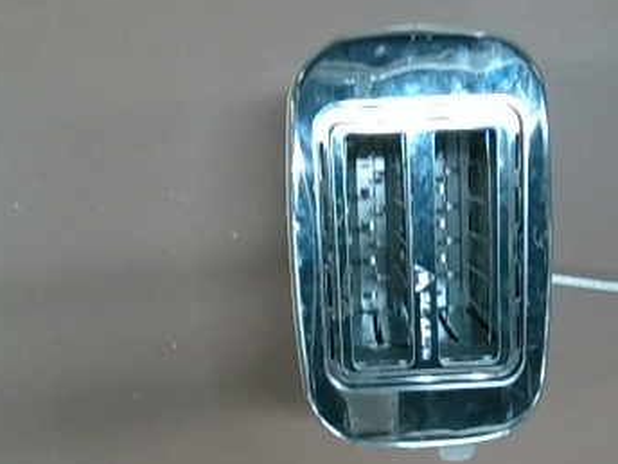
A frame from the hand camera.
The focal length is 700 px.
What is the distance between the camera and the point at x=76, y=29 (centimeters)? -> 58.5 cm
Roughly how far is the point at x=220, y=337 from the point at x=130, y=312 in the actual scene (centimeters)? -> 7.9 cm
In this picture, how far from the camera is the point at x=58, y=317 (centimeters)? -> 60.4 cm
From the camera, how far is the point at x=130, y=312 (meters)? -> 0.601 m
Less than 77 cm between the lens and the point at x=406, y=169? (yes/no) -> yes
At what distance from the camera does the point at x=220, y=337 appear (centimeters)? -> 59.9 cm
